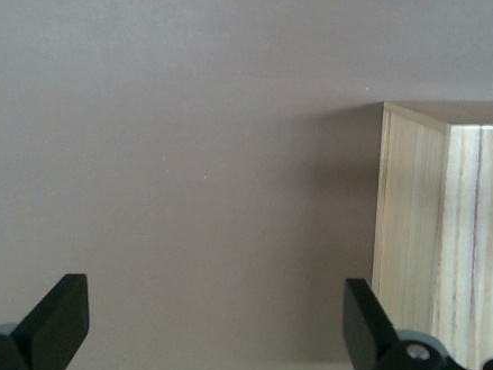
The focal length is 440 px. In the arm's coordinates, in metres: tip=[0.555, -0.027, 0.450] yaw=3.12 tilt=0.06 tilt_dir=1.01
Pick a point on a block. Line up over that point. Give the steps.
Block: at (485, 265)
Going straight down, the gripper lands at: (247, 136)
Error right in the picture ≈ 0.236 m
Error up in the picture ≈ -0.101 m
Picture right, in the arm's axes = (cos(yaw), sin(yaw)) = (cos(3.12), sin(3.12)) = (-1.000, 0.022)
Picture up, in the arm's axes = (-sin(yaw), cos(yaw)) = (-0.022, -1.000)
Move = error right * picture right + error up * picture up = 0.236 * (-1.000, 0.022) + (-0.101) * (-0.022, -1.000) = (-0.234, 0.106) m
Target = tip + move = (0.555, -0.027) + (-0.234, 0.106) = (0.321, 0.079) m
Distance to move = sqrt((-0.234)^2 + 0.106^2) = 0.257 m
Lined up before the move (within 0.02 m)? 0.257 >= 0.02, so no
